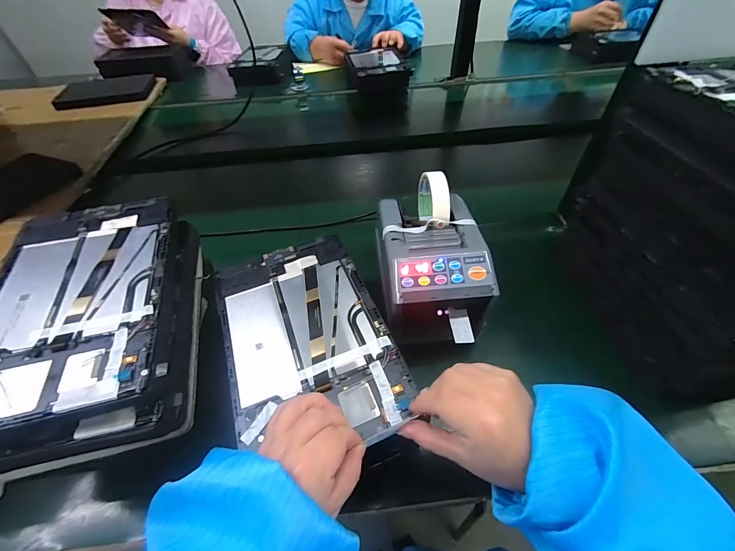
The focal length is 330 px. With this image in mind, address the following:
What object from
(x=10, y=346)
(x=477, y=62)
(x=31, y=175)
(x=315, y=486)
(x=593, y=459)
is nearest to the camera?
(x=315, y=486)

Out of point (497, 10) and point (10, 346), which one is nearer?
point (10, 346)

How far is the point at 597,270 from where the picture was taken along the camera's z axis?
0.441 m

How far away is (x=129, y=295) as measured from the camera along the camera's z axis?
30.7cm

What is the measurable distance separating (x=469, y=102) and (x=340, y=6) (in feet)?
4.607

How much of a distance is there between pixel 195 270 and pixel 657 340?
526 mm

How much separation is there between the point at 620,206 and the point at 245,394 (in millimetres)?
450

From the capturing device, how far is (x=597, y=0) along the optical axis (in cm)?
115.9

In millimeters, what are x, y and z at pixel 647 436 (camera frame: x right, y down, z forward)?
(217, 125, 259)

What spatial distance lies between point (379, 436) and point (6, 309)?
1.128 ft

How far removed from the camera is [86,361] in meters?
0.264

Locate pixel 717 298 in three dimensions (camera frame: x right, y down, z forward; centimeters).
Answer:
(32.1, 2.1, 30.6)

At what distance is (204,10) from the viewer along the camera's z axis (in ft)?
4.120

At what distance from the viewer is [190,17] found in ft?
4.015

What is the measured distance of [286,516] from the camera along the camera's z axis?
0.176 meters

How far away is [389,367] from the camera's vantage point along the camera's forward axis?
0.297 meters

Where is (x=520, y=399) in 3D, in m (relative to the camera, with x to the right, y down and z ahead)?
(0.110, 0.090, 0.240)

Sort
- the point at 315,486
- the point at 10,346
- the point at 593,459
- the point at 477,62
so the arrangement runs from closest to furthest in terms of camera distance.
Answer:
the point at 315,486
the point at 593,459
the point at 10,346
the point at 477,62

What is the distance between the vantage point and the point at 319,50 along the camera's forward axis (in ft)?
3.748

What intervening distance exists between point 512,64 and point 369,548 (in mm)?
1668

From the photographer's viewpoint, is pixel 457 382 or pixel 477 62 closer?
pixel 457 382

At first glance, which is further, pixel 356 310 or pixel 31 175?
pixel 31 175

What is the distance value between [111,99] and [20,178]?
0.527m
